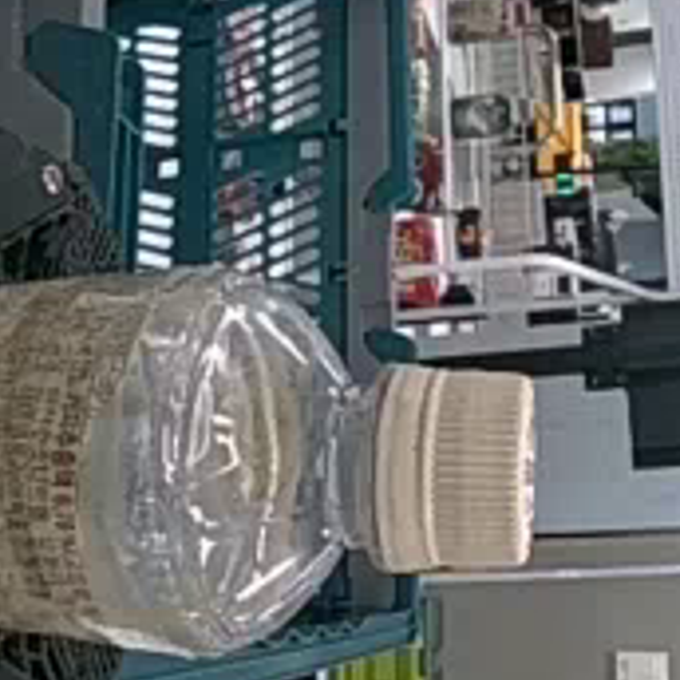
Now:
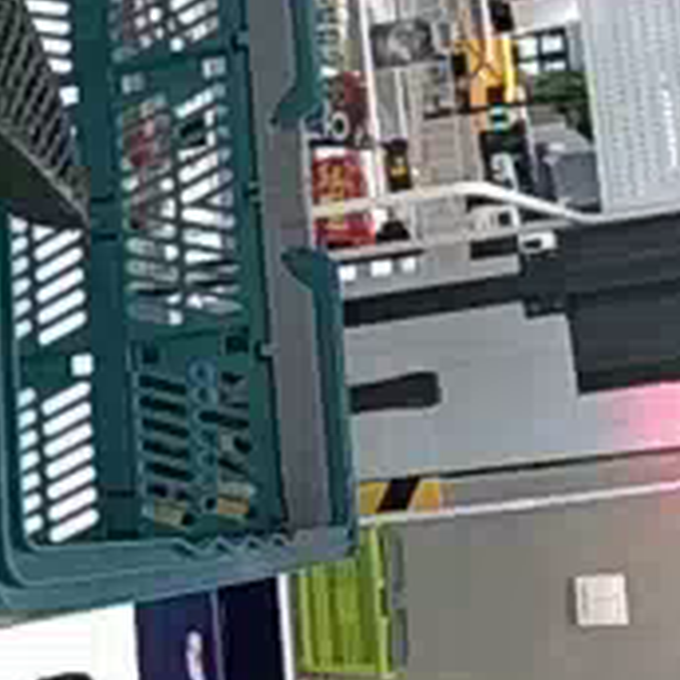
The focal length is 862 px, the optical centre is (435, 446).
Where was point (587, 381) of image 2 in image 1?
[644, 457]
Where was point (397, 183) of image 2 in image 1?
[466, 250]
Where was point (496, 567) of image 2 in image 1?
[536, 635]
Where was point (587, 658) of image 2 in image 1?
out of view
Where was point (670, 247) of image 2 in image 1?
out of view
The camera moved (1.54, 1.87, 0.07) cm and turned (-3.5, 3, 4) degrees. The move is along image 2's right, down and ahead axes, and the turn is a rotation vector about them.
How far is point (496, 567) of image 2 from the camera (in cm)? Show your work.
Match in image 1: (536, 635)
Lens distortion: small
Without the rotation = (536, 635) rotated by (3.5, -3, -4) degrees = (501, 574)
Disparity in y = 574 - 567 = 7 px, too small to triangulate
Depth ≈ 221.1 cm
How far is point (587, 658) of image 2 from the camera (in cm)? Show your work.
Match in image 1: out of view, so can't triangulate
Depth ≈ 214.3 cm
